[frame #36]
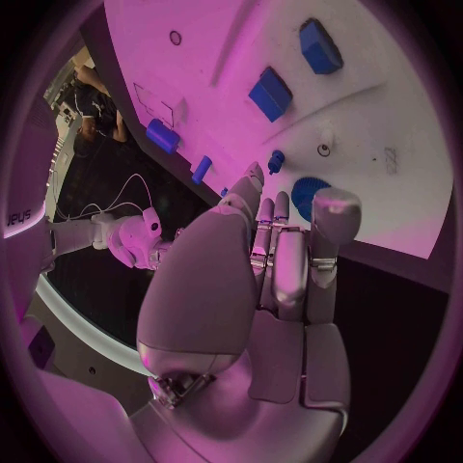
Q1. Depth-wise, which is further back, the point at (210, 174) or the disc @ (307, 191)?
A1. the point at (210, 174)

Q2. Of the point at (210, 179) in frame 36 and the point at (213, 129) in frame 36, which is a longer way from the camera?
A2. the point at (210, 179) in frame 36

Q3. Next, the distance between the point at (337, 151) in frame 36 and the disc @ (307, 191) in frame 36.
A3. ~1.9 inches

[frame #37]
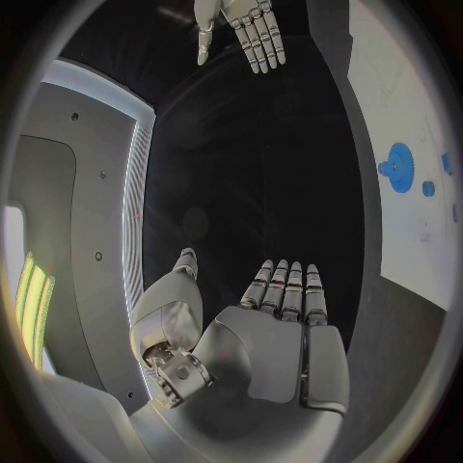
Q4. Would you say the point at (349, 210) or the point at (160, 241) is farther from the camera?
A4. the point at (160, 241)

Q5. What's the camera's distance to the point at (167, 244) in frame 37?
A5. ~37.2 inches

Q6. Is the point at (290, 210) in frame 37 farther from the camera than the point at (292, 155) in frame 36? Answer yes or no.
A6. yes

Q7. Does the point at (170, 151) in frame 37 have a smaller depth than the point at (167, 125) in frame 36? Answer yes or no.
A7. no

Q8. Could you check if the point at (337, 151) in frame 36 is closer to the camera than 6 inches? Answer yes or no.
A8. yes

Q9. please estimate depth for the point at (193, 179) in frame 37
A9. ~32.4 inches

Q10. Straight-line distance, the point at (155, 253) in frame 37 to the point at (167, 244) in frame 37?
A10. ~7.9 inches

